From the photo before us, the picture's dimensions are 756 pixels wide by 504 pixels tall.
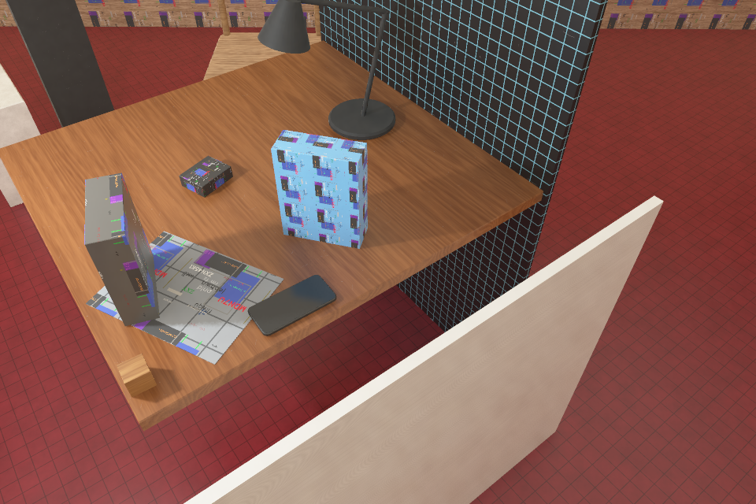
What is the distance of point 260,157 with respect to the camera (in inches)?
54.06

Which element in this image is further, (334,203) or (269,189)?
(269,189)

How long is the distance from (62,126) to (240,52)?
0.98 m

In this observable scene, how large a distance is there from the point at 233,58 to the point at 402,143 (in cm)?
118.8

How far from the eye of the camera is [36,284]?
2.09 meters

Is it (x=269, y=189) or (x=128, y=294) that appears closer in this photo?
(x=128, y=294)

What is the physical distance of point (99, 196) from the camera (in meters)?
0.96

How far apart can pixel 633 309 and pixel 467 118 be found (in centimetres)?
106.0

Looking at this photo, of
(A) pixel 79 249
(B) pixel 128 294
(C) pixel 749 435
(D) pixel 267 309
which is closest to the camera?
(B) pixel 128 294

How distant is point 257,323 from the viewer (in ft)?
3.38

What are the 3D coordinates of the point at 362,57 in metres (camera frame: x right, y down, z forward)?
(-0.043, -0.539, 1.644)

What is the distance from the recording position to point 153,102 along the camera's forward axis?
1.53 metres

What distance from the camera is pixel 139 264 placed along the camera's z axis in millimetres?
965

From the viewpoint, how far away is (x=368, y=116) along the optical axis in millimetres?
1460

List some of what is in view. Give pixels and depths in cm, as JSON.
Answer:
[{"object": "box", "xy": [205, 176], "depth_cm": 127.6}]

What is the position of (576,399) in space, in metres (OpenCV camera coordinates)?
(0.601, 0.448, 1.795)

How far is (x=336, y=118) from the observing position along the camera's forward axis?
1454 mm

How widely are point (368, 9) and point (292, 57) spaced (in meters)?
0.48
